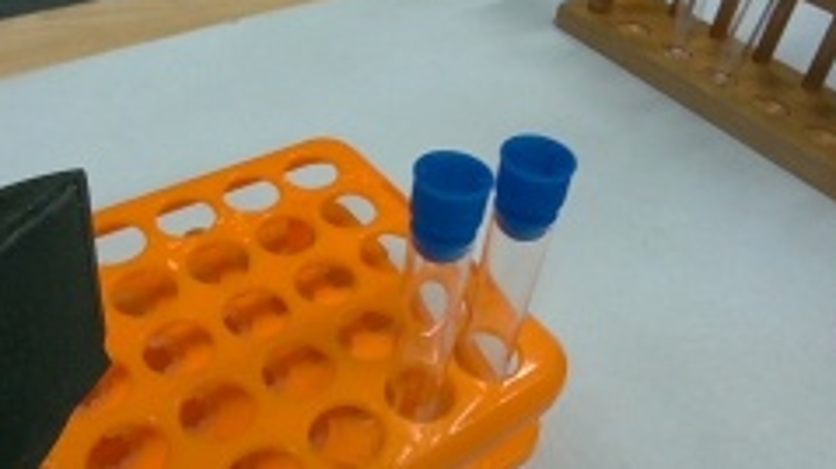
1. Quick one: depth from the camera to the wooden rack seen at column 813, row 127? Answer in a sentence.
The camera is separated from the wooden rack seen at column 813, row 127 by 0.373 meters.
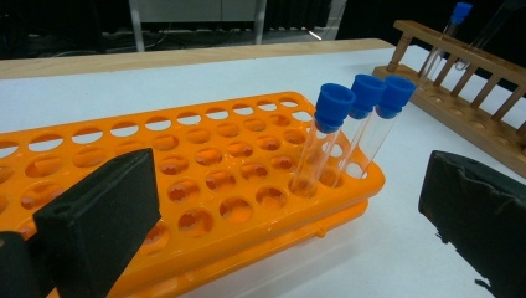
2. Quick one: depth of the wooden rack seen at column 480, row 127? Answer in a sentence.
The camera is separated from the wooden rack seen at column 480, row 127 by 0.330 meters.
